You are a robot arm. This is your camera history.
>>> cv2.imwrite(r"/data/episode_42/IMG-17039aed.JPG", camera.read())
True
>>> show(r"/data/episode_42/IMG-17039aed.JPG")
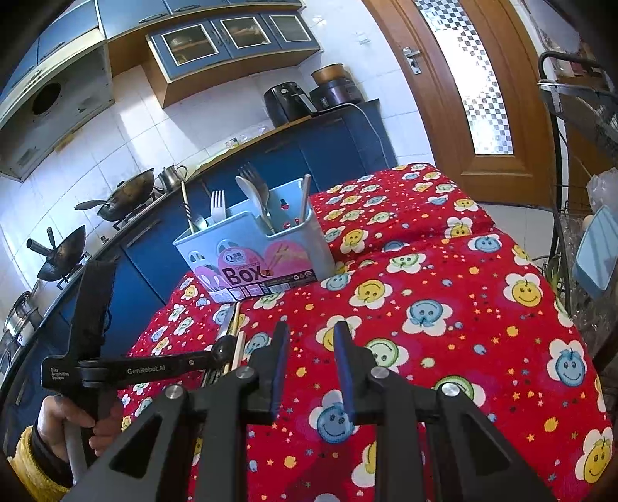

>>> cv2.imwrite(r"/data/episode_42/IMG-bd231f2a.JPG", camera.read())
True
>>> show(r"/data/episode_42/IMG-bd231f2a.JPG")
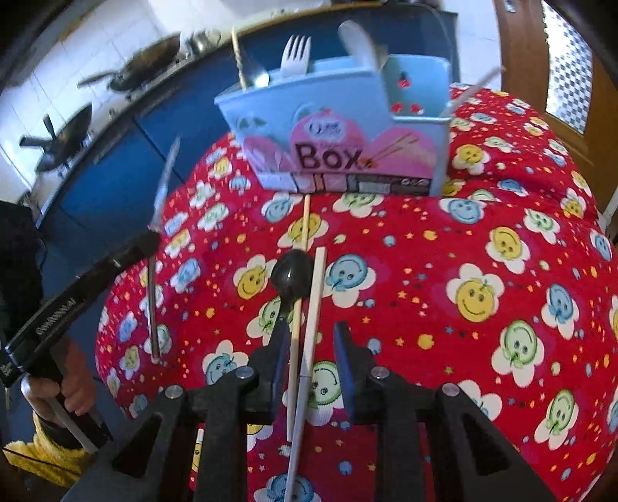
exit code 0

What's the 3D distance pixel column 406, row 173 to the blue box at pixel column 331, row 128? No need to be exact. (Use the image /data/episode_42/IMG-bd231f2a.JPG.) Best guess: 67 mm.
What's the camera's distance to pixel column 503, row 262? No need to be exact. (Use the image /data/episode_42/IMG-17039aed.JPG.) 159 mm, roughly.
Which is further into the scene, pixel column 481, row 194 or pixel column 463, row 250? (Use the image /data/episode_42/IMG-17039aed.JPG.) pixel column 481, row 194
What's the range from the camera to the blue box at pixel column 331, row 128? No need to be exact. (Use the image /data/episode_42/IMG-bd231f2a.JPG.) The blue box at pixel column 331, row 128 sits about 148 mm away.
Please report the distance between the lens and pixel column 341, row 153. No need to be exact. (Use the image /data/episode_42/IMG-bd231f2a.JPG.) It's 166 mm away.
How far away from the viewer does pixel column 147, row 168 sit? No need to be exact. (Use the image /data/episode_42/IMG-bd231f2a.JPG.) Looks like 557 mm.
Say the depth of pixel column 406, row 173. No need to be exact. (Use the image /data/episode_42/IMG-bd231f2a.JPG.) I'd say 165 mm.
